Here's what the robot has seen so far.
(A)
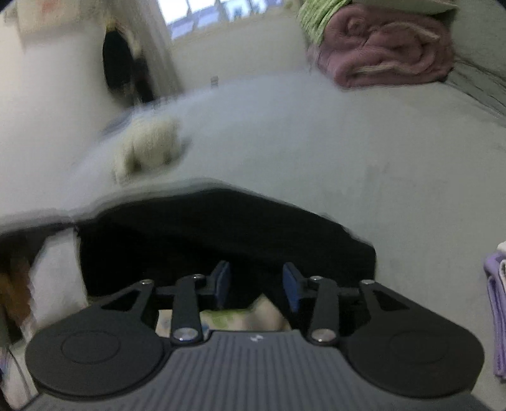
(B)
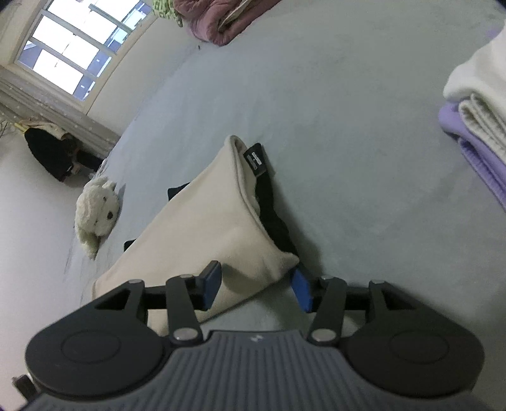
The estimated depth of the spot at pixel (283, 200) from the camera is 18.8 cm.
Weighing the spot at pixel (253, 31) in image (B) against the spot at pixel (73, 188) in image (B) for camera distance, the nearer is the spot at pixel (253, 31) in image (B).
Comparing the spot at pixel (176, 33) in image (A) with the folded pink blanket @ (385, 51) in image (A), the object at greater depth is the spot at pixel (176, 33) in image (A).
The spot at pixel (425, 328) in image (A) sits 5.2 cm from the camera.
